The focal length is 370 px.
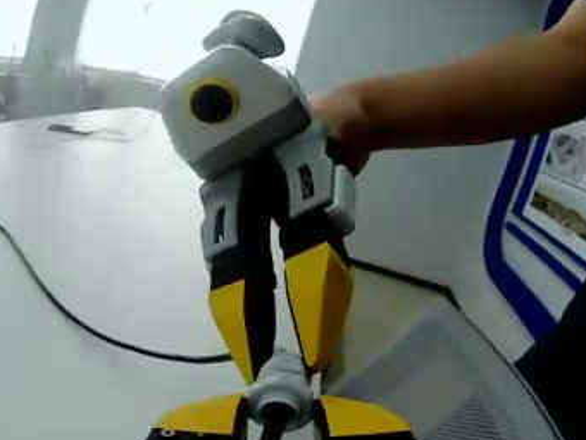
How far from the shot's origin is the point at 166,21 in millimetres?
2338

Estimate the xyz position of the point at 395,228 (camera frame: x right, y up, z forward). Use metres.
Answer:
(0.711, -0.056, 2.464)

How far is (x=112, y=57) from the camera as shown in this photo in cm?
248.3

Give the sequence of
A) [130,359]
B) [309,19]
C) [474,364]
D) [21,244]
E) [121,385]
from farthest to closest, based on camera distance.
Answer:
[309,19] > [21,244] > [130,359] > [121,385] > [474,364]

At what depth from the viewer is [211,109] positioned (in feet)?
0.614

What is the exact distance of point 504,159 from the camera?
2.147 m

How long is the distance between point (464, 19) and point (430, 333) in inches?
95.48

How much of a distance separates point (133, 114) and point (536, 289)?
7.513 feet

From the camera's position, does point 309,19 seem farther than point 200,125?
Yes

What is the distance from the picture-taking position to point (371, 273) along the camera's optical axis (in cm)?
261.2

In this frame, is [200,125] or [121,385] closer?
[200,125]

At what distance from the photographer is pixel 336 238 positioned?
16.2 centimetres

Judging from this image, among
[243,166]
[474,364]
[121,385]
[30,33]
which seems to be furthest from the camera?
[30,33]

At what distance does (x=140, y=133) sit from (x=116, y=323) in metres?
1.134

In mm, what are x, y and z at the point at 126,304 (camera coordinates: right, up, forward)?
(-202, -102, 404)

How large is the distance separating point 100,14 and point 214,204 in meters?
3.157

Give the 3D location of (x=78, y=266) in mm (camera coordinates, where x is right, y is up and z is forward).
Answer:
(-295, -62, 438)

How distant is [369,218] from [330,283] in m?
2.392

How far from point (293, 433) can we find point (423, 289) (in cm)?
248.9

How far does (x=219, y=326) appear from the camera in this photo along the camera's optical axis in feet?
0.522

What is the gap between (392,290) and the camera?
242.6 centimetres

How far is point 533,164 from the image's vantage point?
5.699 ft
